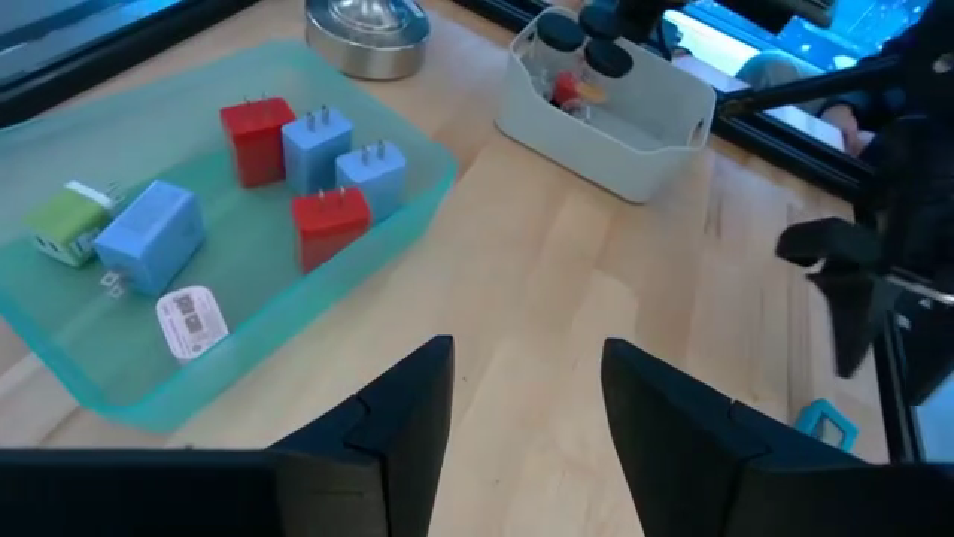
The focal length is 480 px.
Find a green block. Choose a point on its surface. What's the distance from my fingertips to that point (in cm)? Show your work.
Where the fingertips would meet: at (525, 357), depth: about 11.0 cm
Green block: at (67, 221), depth: about 28.4 cm
Forward = object depth - fingertip depth = 28.4 - 11.0 = 17.4 cm
Right of the fingertips: about -25.6 cm
Down from the fingertips: about -5.0 cm
Straight-line distance = sqrt(forward^2 + right^2 + down^2) = sqrt(17.4^2 + (-25.6)^2 + (-5.0)^2) = 31.4 cm
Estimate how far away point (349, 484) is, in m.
0.05
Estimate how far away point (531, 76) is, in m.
0.46
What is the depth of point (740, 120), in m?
0.61
